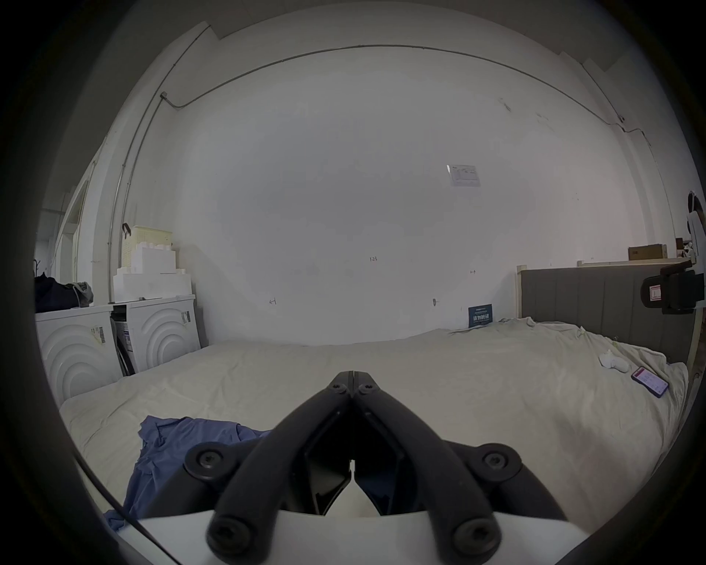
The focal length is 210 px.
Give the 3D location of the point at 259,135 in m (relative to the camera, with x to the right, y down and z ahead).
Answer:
(-0.722, -1.132, 1.229)

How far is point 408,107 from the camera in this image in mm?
1140

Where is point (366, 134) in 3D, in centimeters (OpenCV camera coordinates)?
(8.6, -100.0, 117.0)

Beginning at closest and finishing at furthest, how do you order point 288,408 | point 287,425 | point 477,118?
point 287,425 → point 288,408 → point 477,118

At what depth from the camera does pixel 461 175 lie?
113.2cm

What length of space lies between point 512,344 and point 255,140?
2.02 metres

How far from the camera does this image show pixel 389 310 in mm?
1182

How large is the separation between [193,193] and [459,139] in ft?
6.89

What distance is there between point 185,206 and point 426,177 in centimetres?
186.8

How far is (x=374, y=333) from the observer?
1.19 m

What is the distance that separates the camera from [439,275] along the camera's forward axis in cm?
115.9

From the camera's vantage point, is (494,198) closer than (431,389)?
No

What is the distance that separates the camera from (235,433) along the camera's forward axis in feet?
1.16

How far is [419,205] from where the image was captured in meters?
1.16

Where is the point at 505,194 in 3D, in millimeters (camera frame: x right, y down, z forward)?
(1049, -615, 1101)

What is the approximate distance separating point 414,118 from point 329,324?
1.53 meters

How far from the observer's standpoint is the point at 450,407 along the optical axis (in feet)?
1.40

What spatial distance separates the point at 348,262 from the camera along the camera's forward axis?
119.9cm

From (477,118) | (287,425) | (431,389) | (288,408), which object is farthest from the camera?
(477,118)

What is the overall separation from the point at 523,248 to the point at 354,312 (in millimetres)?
1220

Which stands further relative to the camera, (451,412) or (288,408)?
(288,408)

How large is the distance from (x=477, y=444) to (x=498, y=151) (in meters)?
1.74

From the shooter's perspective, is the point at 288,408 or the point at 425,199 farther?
the point at 425,199
